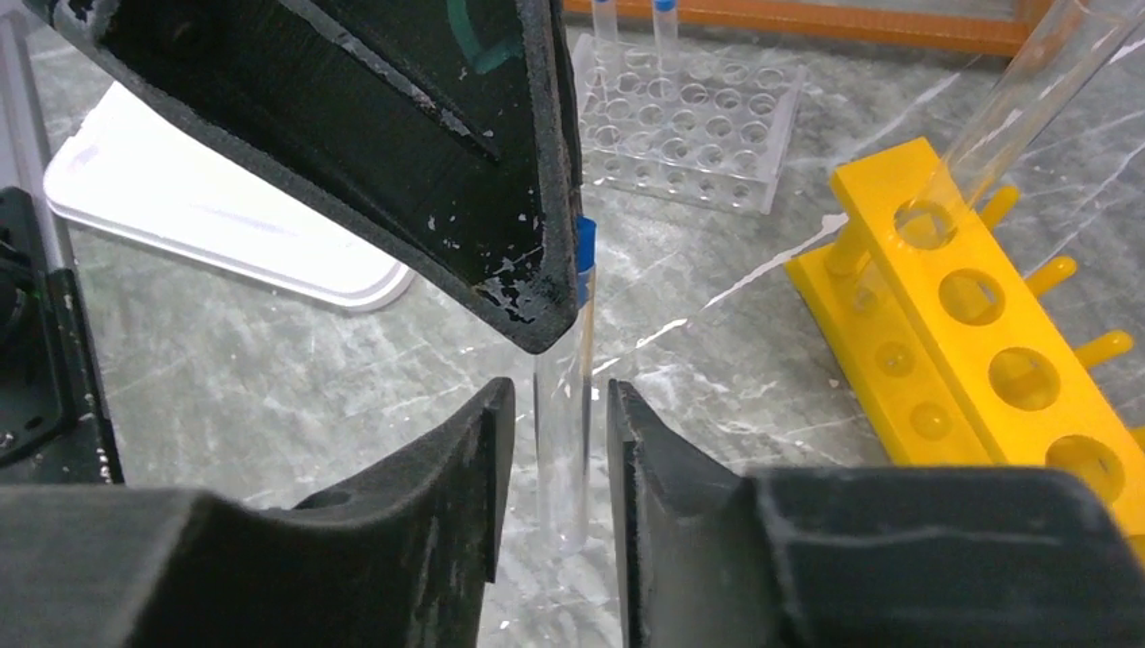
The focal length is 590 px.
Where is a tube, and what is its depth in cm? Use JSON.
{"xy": [1083, 30], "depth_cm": 14.2}
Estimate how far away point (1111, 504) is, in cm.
17.9
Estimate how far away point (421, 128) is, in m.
0.093
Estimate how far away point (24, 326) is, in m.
0.362
